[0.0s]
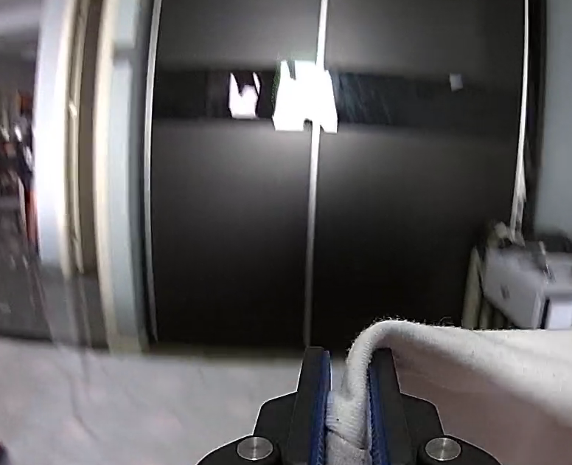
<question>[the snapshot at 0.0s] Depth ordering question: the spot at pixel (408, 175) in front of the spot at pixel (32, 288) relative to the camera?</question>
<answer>Yes</answer>
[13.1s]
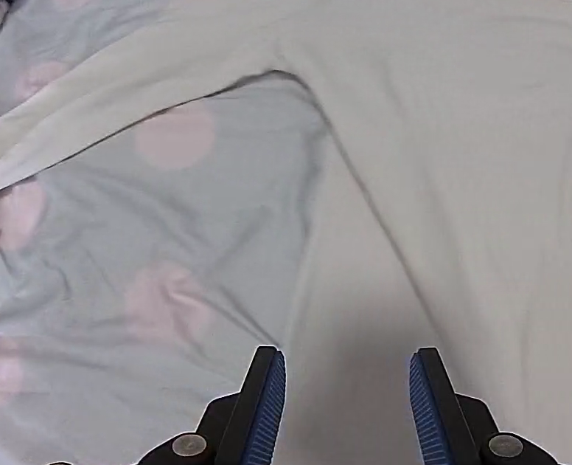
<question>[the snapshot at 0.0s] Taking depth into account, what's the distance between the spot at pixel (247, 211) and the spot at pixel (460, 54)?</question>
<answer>1.11 metres</answer>
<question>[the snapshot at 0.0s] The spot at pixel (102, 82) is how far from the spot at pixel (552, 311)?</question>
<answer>1.83 metres</answer>
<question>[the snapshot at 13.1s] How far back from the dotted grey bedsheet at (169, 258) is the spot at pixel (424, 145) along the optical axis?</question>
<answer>0.05 metres</answer>
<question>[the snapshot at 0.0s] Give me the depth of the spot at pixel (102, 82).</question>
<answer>1.70 metres</answer>
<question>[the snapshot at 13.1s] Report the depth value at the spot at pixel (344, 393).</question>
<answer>0.30 metres</answer>
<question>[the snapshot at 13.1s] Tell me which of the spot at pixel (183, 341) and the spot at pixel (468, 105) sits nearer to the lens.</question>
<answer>The spot at pixel (183, 341)</answer>
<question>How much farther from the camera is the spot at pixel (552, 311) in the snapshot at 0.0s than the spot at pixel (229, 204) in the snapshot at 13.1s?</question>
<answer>0.81 metres</answer>
